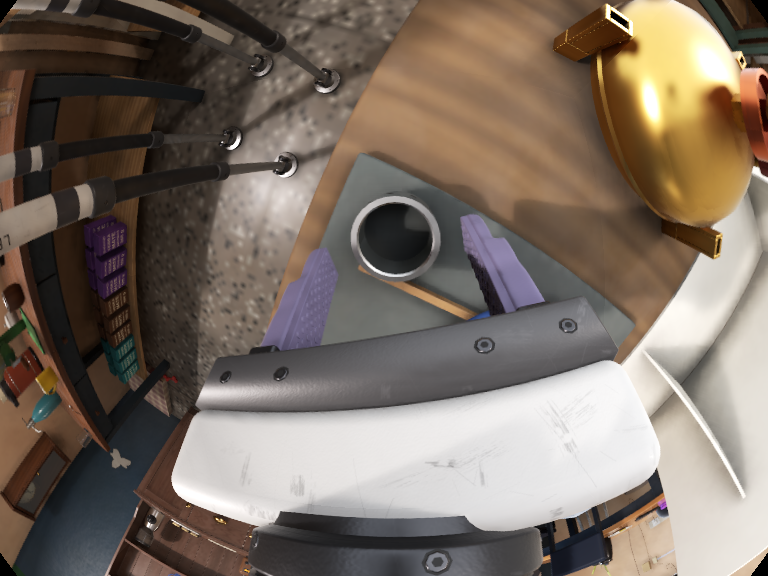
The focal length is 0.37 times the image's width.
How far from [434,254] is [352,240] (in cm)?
4.6

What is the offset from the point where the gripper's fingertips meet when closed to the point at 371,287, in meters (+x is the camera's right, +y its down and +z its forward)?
(-0.015, 0.022, 0.042)

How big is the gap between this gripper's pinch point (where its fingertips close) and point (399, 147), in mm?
66

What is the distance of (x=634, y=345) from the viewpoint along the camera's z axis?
20.8 cm

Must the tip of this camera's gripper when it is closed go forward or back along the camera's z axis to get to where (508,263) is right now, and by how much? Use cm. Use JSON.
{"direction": "back", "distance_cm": 5.3}

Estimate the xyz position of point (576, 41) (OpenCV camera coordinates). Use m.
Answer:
(0.114, -0.145, 0.091)

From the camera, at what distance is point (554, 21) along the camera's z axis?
0.10 meters

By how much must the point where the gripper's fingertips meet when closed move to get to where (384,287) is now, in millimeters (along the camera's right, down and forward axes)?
(-6, 22, 41)

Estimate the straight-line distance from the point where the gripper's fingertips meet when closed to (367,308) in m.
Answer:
0.07

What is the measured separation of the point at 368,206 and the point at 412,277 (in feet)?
0.16

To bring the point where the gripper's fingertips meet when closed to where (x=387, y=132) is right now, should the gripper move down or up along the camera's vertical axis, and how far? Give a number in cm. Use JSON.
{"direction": "up", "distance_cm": 7.4}

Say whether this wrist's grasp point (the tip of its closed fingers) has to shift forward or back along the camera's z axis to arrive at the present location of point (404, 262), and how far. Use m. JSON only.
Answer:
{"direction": "forward", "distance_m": 0.027}

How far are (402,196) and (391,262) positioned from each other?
4.9cm

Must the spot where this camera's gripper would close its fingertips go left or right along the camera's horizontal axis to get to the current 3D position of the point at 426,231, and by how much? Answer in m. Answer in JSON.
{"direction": "right", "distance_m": 0.020}

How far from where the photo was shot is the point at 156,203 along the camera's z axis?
1.02 meters

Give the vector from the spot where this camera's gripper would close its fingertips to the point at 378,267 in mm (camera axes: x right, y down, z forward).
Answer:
(-10, 10, 14)

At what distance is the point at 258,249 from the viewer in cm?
109.1

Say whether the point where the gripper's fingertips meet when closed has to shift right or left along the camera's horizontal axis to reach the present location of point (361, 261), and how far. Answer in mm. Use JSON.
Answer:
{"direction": "left", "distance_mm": 19}

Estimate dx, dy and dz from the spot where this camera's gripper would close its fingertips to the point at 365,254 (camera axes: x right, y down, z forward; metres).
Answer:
(-0.017, 0.003, 0.013)

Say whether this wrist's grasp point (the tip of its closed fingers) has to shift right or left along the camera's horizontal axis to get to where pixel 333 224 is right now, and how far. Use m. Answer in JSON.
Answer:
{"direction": "left", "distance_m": 0.039}
